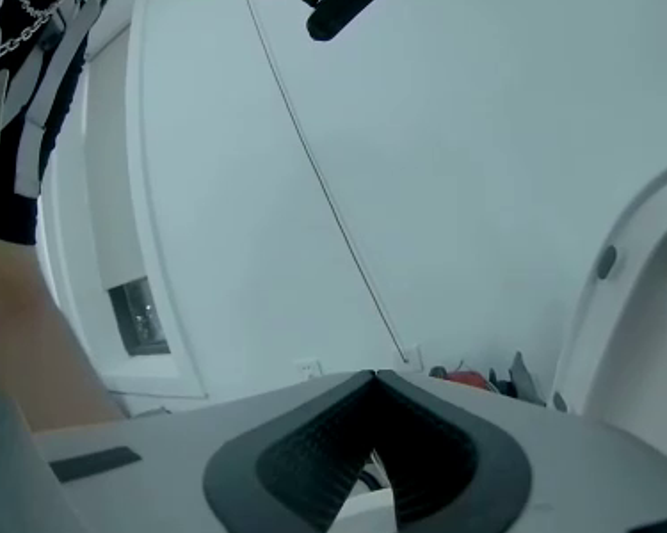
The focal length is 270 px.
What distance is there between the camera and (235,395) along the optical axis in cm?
97.2

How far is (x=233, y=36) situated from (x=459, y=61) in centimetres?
82.3

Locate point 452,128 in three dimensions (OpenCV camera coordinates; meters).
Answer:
(0.328, -0.390, 0.645)

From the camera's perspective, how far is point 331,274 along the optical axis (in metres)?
0.804

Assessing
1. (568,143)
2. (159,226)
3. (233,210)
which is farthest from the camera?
(159,226)

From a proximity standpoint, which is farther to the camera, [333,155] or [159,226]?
[159,226]

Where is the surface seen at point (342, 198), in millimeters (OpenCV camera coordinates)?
(23, -198, 766)

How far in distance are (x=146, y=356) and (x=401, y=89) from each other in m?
1.486

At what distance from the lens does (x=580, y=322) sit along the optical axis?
0.210 metres

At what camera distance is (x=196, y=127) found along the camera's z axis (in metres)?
0.885

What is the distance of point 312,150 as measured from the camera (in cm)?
77.3

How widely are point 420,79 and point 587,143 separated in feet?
1.792

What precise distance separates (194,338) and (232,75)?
96.3 cm

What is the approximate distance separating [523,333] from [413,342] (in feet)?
1.091

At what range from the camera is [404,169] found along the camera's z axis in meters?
0.704

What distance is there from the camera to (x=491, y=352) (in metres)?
0.695

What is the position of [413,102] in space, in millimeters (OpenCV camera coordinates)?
(219, -477, 664)

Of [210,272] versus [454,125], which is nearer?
[454,125]

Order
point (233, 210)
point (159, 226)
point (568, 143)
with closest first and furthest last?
point (568, 143) < point (233, 210) < point (159, 226)

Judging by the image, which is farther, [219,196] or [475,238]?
[219,196]

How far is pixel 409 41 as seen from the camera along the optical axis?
2.071 ft

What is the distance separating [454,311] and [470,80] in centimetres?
69.0

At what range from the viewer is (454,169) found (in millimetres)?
663
